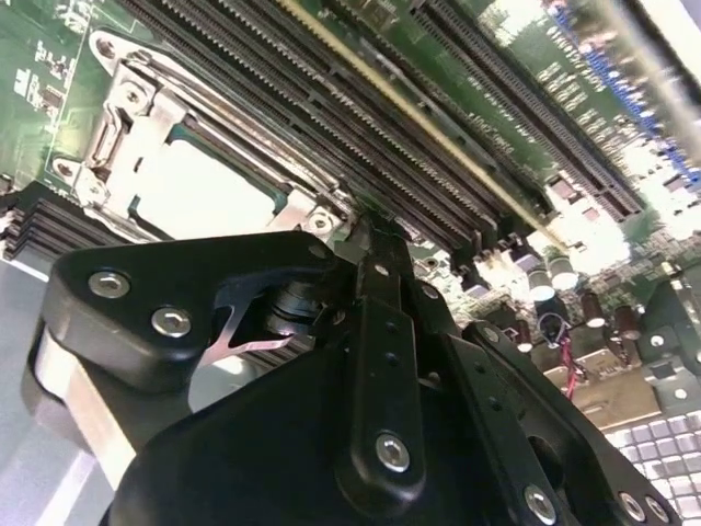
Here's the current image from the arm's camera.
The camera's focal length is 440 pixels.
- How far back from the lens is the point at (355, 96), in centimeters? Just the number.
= 12
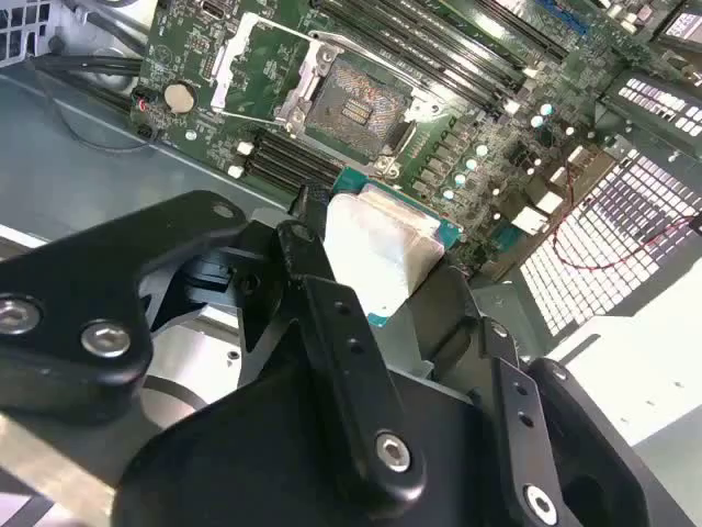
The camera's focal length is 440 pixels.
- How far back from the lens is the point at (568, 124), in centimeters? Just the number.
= 31
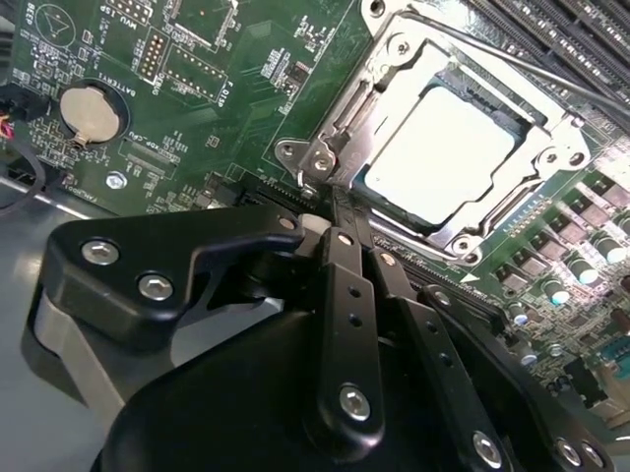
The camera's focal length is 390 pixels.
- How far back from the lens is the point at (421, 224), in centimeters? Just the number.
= 16
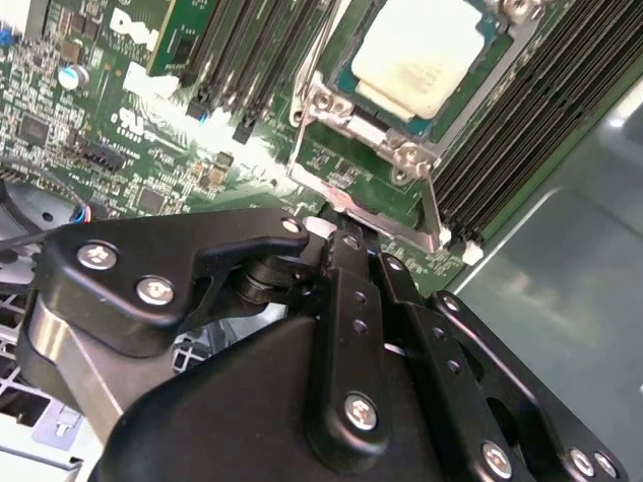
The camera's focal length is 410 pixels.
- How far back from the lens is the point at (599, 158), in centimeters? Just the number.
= 18
